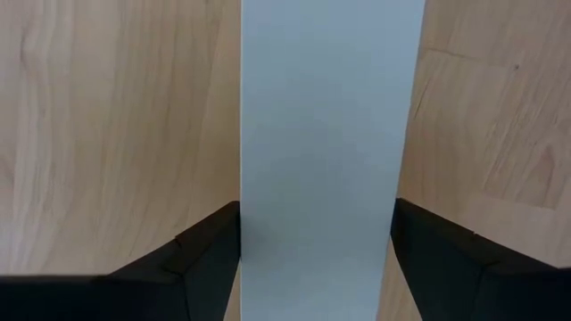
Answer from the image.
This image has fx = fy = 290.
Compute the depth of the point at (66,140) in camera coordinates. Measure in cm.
It's roughly 13.4 cm from the lens.
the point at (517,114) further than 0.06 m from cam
Yep
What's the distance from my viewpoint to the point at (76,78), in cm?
It's 13.0 cm away.
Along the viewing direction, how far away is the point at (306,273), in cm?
9.9 cm.
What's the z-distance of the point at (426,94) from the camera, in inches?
Estimated at 5.1 in.
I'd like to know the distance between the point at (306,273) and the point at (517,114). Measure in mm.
~119 mm
